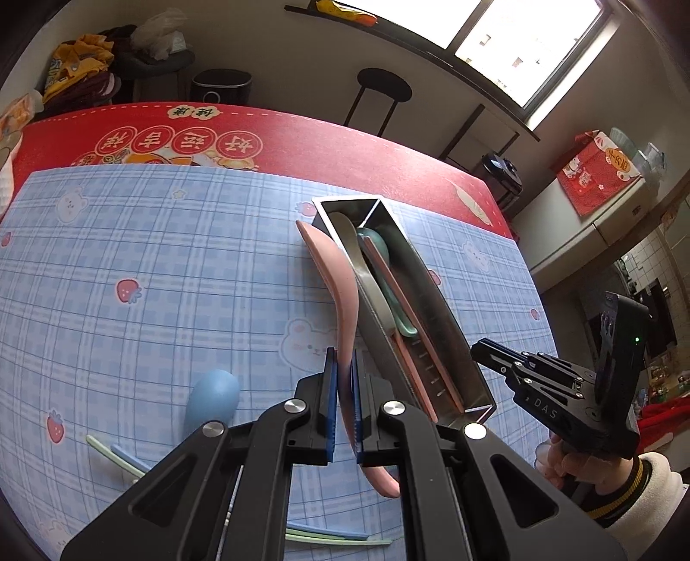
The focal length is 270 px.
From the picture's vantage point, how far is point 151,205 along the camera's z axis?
0.232 m

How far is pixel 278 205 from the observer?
0.299 m

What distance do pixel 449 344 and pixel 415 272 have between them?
0.088 m

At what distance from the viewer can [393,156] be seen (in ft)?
1.533

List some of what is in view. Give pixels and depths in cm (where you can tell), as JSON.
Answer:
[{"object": "pink spoon", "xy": [332, 276], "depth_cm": 11.1}, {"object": "white sleeve", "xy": [653, 505]}, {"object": "red cloth", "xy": [302, 142], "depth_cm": 38.2}, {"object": "long metal tray", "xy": [448, 328], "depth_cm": 26.4}, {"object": "stool", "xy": [384, 86], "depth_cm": 86.7}]

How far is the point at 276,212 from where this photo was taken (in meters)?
0.292

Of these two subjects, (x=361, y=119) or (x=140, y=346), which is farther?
(x=361, y=119)

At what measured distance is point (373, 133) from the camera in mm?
1105

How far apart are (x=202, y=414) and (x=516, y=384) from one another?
0.232m

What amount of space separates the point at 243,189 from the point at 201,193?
0.175 ft

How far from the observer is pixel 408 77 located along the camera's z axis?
0.885 metres

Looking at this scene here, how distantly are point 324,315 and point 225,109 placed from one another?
41.1 centimetres

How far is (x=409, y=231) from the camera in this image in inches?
14.38

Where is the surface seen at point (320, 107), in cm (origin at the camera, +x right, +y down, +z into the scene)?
(-10.0, -80.6, 99.0)

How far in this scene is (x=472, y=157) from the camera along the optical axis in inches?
51.41

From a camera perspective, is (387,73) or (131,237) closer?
(131,237)

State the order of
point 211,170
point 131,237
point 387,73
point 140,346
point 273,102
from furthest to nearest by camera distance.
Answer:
point 273,102, point 387,73, point 211,170, point 131,237, point 140,346

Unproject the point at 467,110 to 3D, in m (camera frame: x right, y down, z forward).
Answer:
(0.642, -0.908, 1.032)
